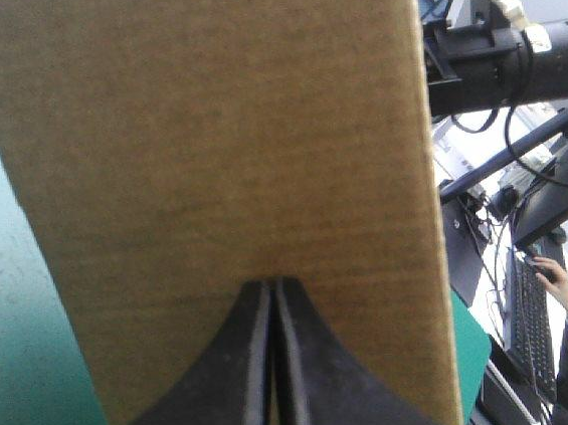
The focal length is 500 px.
Tell me the distance from the viewpoint to point x=33, y=1. I need it in mm. Tell me briefly. Close to 101 mm.
Tell me the distance from the viewpoint to point x=305, y=399. I need it in mm. Tell me briefly. Close to 72 mm.
Tell me the distance from the viewpoint to point x=50, y=99. I need it in mm. Tell me briefly. Close to 109 mm.
Tell me the distance from the viewpoint to point x=235, y=235. I need it in mm. Tell me briefly. Close to 117 mm.
